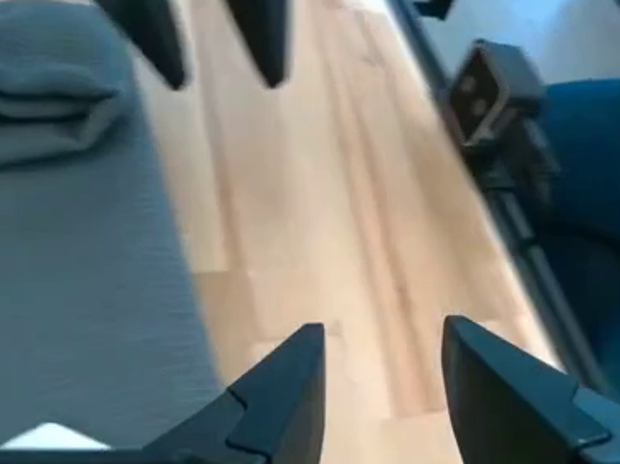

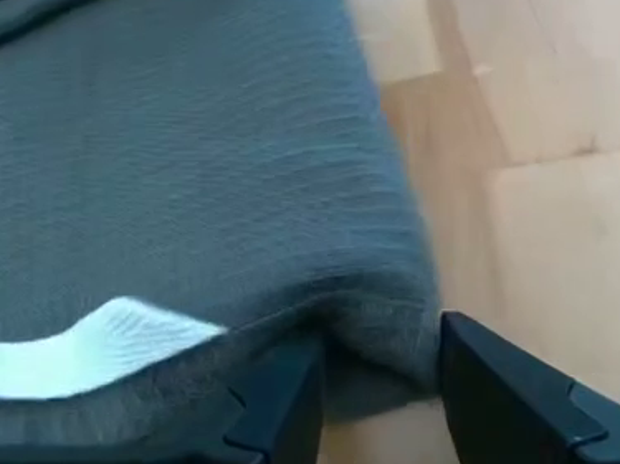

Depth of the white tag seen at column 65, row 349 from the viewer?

Approx. 11.1 centimeters

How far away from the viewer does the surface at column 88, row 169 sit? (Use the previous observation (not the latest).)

Approx. 23.1 centimeters

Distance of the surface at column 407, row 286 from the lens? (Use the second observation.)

Approx. 9.9 centimeters

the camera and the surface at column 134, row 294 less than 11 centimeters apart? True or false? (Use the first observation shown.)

False

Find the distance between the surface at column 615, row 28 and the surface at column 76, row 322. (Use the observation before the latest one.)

Approx. 269.1 centimeters

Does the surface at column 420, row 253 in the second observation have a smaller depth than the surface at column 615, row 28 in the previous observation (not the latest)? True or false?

True

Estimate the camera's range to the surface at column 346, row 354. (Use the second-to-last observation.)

Approx. 21.8 centimeters

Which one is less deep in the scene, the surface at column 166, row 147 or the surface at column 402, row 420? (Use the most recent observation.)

The surface at column 402, row 420

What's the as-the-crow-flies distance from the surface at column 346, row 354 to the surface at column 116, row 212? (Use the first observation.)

Approx. 10.9 centimeters

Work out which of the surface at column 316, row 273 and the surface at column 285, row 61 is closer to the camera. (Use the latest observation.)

The surface at column 316, row 273

